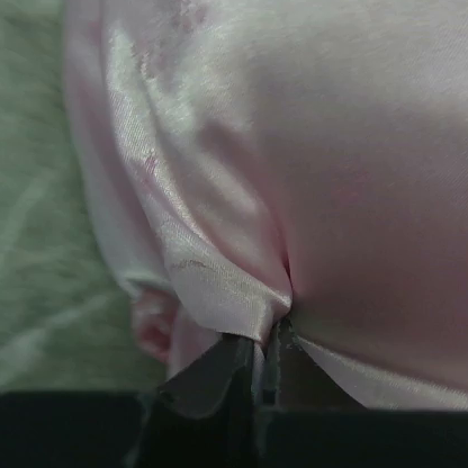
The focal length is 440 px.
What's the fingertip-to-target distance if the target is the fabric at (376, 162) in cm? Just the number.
6.3

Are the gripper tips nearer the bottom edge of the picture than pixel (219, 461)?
no

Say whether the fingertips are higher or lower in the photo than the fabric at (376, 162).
lower

